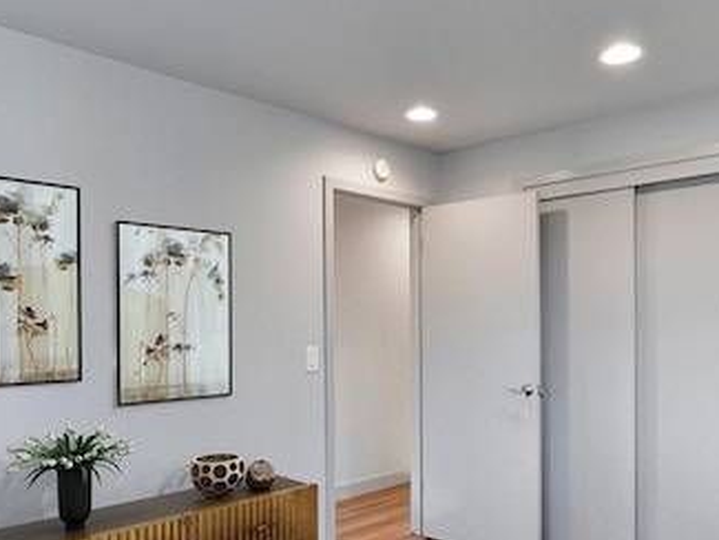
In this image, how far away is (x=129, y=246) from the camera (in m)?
3.03

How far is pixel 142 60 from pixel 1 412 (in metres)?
1.54

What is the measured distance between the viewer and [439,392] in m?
4.16

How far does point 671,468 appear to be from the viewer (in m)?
3.22

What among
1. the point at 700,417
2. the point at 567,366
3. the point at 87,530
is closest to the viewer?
the point at 87,530

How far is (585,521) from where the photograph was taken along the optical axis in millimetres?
3520

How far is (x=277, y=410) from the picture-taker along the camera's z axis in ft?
11.3

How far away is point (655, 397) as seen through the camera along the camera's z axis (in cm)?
331

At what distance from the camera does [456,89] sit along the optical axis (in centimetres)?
323

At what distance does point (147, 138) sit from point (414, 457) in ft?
8.13

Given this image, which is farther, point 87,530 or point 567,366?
point 567,366

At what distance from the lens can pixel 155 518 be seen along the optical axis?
257 centimetres

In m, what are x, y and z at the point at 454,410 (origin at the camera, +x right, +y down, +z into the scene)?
(0.60, 0.88, 4.05)

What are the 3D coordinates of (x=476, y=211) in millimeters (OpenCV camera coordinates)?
(720, -344, 3983)

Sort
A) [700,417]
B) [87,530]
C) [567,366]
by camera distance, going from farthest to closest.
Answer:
[567,366], [700,417], [87,530]

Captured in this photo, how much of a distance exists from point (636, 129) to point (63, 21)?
263 cm

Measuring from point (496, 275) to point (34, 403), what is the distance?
2376mm

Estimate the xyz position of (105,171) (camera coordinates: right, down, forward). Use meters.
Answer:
(-1.04, -0.40, 3.01)

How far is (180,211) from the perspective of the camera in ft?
10.5

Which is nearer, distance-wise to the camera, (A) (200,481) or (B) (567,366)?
(A) (200,481)

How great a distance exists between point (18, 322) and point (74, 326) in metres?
0.20

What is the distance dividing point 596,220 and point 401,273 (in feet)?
7.90

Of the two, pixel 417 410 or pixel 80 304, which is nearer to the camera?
pixel 80 304
